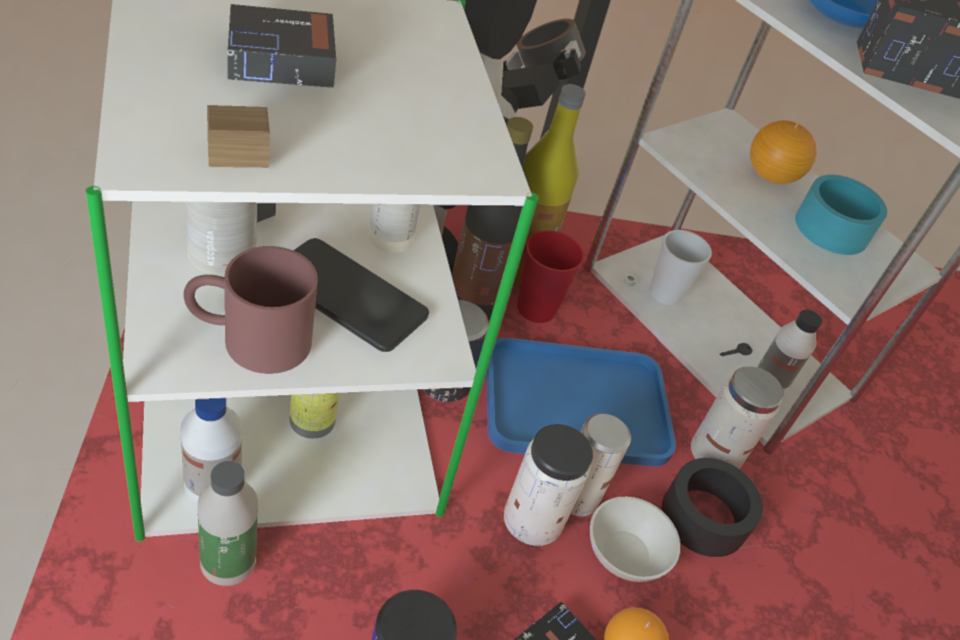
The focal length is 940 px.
depth of the tray @ 576,393
I need it in m.
Answer: 1.2 metres
From this vantage point, how far off is the surface at 714,286 in m?
Answer: 1.4 metres
What's the additional depth of the surface at 509,67 compared with the surface at 282,489 in m?
Answer: 0.4 metres
Which of these two is further from the camera: the bottle @ 208,442, the jar @ 738,416?
Answer: the jar
